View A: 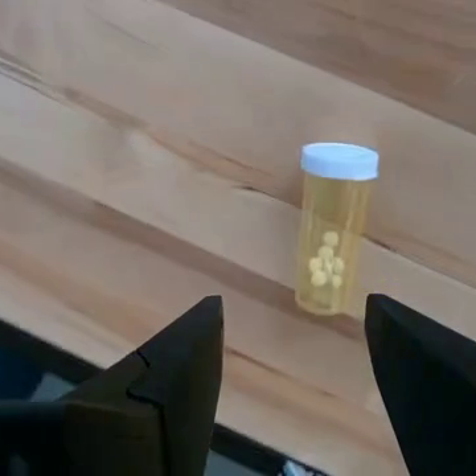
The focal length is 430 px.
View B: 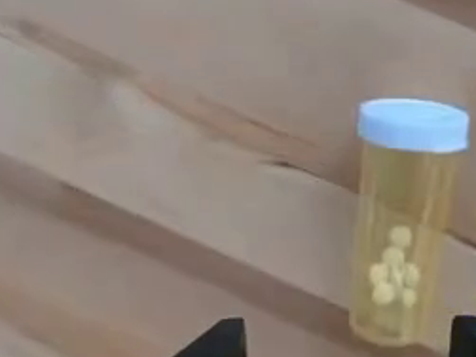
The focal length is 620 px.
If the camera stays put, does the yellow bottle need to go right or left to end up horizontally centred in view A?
Left.
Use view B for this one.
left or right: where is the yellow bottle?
Right.
